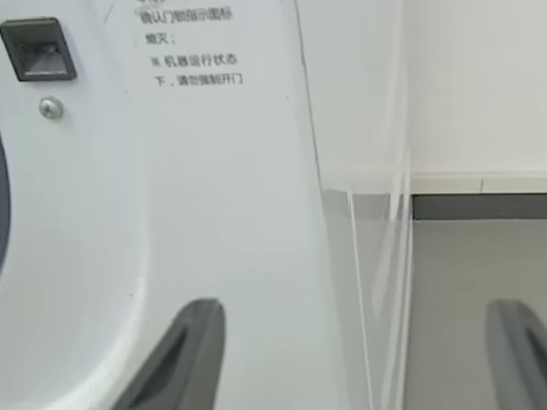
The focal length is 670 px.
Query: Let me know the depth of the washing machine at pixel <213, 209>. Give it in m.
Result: Its depth is about 0.256 m.
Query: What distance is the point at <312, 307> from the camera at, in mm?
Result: Looks like 275 mm.
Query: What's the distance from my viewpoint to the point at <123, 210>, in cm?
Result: 28.5 cm from the camera.
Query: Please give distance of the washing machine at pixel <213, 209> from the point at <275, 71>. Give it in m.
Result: Roughly 0.061 m.
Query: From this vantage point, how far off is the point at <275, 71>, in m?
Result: 0.221 m.
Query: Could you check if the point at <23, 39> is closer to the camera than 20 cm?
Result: nope
